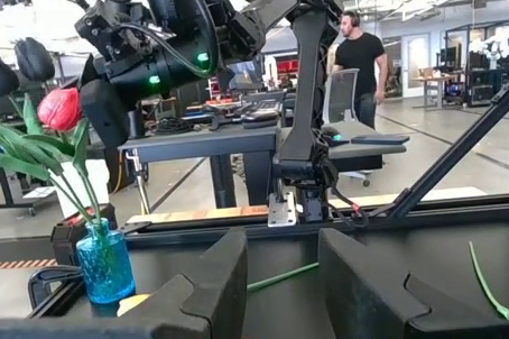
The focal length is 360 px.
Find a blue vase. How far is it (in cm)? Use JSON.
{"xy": [102, 249], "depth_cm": 46.7}
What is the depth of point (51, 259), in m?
2.63
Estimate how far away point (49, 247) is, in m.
2.84
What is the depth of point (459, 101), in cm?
459.8
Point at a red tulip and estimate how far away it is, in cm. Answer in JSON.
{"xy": [59, 112], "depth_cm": 39.4}
